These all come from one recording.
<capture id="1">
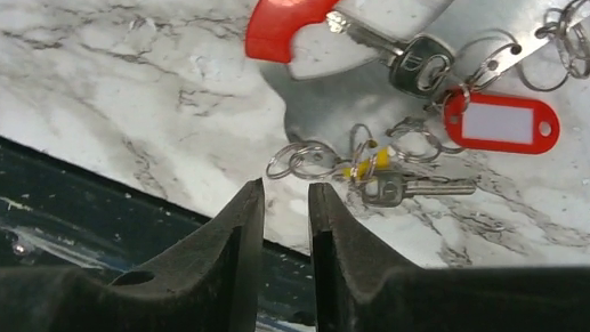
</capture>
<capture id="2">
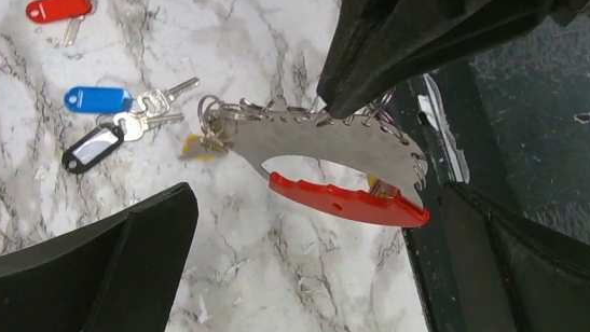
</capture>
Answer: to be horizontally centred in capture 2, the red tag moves right.
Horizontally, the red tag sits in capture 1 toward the right.
